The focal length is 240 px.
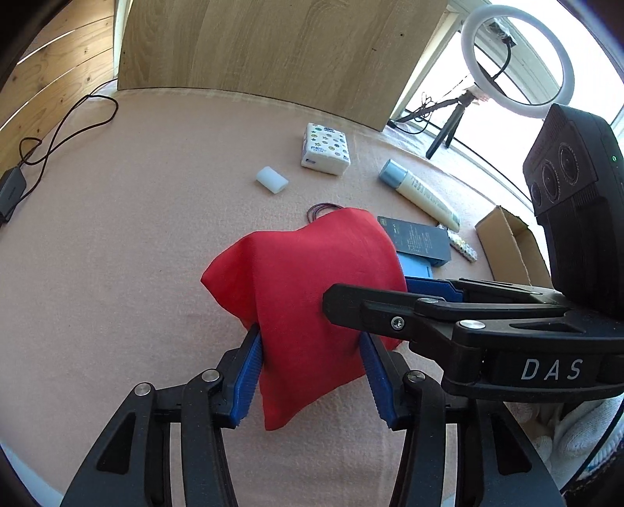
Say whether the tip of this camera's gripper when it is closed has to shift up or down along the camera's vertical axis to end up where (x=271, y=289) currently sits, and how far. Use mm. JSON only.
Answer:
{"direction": "up", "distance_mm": 24}

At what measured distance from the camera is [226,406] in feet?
0.211

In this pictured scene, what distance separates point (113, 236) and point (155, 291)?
2.88 inches

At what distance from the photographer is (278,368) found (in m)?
0.104

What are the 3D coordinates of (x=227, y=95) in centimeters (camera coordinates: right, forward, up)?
(-14.6, 31.6, 29.0)

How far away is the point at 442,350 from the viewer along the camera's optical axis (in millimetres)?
57

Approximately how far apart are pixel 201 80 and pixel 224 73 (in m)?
0.044

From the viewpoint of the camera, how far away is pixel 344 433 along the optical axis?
14.8 cm

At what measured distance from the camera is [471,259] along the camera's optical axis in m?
0.296

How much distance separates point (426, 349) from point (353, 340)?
49 millimetres

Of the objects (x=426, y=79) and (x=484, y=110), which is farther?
(x=484, y=110)

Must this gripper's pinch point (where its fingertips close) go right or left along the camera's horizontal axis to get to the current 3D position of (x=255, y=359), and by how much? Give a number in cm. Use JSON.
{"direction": "left", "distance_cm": 2.5}

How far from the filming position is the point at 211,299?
0.546 feet

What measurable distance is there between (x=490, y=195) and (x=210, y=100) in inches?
26.98

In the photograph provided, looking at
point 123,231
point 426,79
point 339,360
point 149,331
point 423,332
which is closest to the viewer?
point 423,332

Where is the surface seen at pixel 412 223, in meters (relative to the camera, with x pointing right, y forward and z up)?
(0.121, 0.272, 0.051)

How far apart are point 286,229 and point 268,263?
11.7 centimetres

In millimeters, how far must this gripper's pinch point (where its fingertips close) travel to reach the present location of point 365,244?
55

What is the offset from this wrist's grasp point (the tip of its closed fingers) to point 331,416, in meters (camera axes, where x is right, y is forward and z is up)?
(0.014, 0.022, -0.077)

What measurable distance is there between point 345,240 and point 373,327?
0.185ft

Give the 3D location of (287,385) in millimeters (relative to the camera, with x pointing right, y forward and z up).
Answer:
(-12, 105, -58)

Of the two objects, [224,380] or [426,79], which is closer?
[224,380]

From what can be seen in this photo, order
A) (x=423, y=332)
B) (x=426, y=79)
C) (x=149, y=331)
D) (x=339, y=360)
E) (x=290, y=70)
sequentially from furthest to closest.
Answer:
(x=426, y=79), (x=290, y=70), (x=149, y=331), (x=339, y=360), (x=423, y=332)

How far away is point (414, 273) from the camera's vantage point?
24.1 cm

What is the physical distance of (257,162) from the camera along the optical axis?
251 mm

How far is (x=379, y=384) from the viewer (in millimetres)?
79

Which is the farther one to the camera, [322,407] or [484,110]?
[484,110]
